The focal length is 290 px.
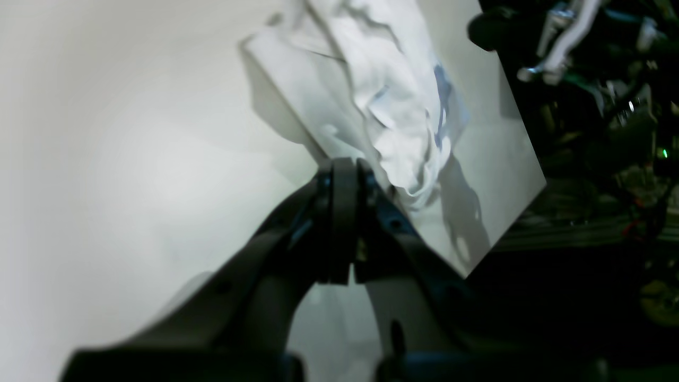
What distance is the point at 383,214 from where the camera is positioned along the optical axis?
89 mm

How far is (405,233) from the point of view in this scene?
80mm

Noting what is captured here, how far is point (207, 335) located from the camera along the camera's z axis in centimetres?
5.1

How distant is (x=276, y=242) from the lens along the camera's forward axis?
0.253 ft

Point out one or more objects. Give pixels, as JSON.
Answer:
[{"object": "wrinkled shirt", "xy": [371, 79]}]

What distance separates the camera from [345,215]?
0.319ft

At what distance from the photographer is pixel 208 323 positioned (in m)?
0.053

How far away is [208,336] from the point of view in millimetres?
51
